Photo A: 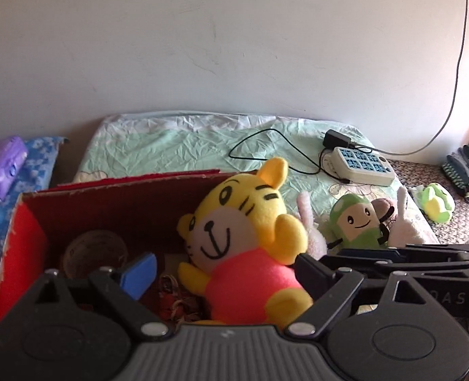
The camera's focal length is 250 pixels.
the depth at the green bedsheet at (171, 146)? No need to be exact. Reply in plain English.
I'd estimate 51cm.
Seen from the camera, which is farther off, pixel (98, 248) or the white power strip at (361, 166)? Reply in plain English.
The white power strip at (361, 166), by depth.
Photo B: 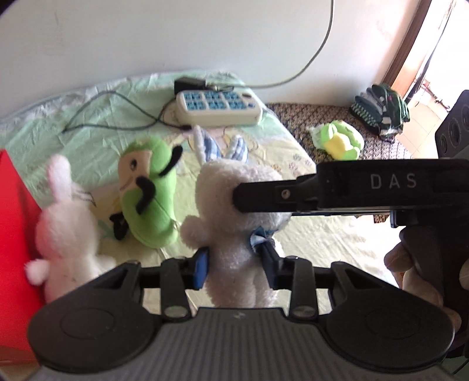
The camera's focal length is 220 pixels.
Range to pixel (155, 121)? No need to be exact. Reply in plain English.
Maybe 37cm.
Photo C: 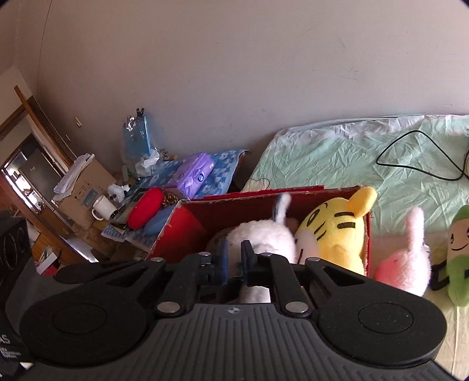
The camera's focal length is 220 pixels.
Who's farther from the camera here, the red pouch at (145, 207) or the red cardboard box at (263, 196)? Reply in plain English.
The red pouch lies farther out.
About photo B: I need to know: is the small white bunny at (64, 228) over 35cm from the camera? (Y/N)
N
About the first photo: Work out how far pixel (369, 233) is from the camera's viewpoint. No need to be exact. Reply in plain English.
34cm from the camera.
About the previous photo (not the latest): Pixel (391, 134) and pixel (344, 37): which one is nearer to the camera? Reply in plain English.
Closer: pixel (344, 37)
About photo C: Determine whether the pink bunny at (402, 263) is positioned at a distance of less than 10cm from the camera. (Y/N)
N
